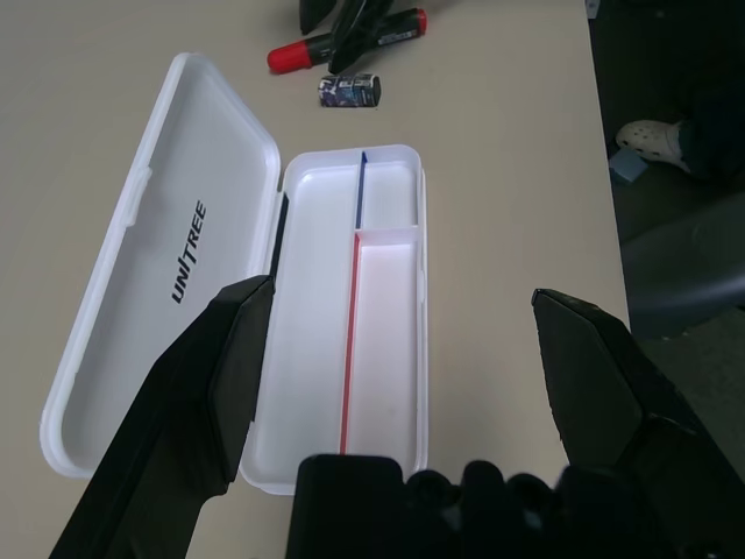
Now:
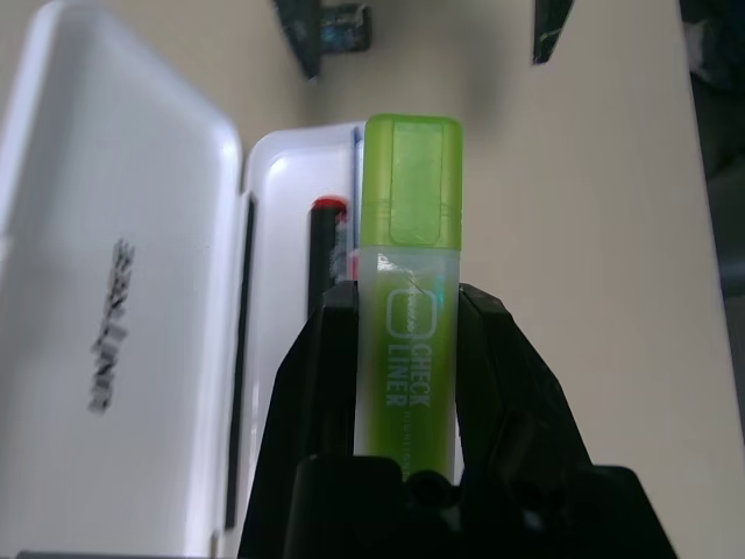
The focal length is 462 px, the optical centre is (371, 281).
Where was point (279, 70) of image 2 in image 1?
[312, 117]
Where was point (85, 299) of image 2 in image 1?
[177, 229]
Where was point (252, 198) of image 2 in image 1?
[285, 196]
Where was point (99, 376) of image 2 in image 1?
[178, 281]
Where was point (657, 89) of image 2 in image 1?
[578, 135]
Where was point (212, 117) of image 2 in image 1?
[264, 137]
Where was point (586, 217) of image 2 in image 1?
[525, 216]
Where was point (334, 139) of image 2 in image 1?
[348, 160]
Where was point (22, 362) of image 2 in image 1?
[141, 252]
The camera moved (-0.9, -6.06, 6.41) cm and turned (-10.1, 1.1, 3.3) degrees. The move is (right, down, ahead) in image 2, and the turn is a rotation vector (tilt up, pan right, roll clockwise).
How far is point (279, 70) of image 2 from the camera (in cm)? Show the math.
Same point in image 1: (312, 117)
Lens distortion: small
With the camera's turn undone = (312, 117) rotated by (10.1, -1.1, -3.3) degrees = (285, 22)
Parallax in y = 22 - 70 = -48 px
Pixels from centre = 22 - 281 = -259 px
Depth = (focal length × move down - pixels from centre × move ahead) / parallax = (462 × (-6.06) - (-259) × 6.41) / (-48) = (-2799.72 - (-1660.19)) / (-48) = -1139.53 / (-48) = 23.7 cm
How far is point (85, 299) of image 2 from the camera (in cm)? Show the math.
Same point in image 1: (177, 229)
Lens distortion: small
With the camera's turn undone = (177, 229) rotated by (10.1, -1.1, -3.3) degrees = (154, 155)
Parallax in y = 155 - 299 = -144 px
Pixels from centre = 155 - 281 = -126 px
Depth = (focal length × move down - pixels from centre × move ahead) / parallax = (462 × (-6.06) - (-126) × 6.41) / (-144) = (-2799.72 - (-807.66)) / (-144) = -1992.06 / (-144) = 13.8 cm
